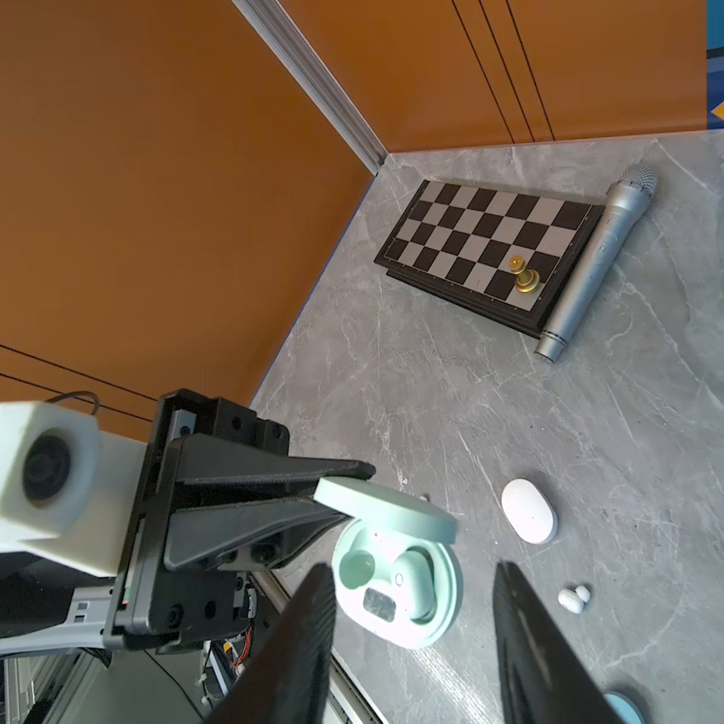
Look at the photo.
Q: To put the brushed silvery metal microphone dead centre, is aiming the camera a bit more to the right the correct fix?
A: yes
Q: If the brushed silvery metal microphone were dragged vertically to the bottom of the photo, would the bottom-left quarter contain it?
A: no
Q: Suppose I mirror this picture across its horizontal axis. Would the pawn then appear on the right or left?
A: right
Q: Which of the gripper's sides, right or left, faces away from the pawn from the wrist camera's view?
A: left
